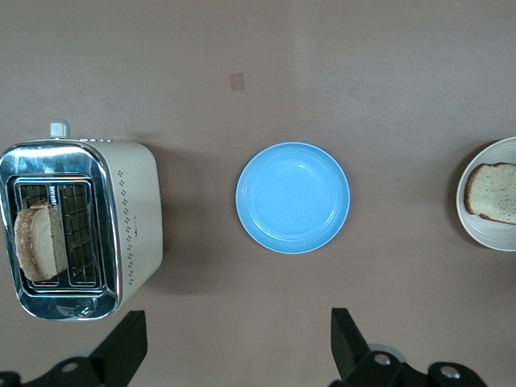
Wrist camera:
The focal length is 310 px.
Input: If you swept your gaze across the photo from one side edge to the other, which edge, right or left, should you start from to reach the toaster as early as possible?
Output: left
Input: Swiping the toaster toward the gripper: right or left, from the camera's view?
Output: right
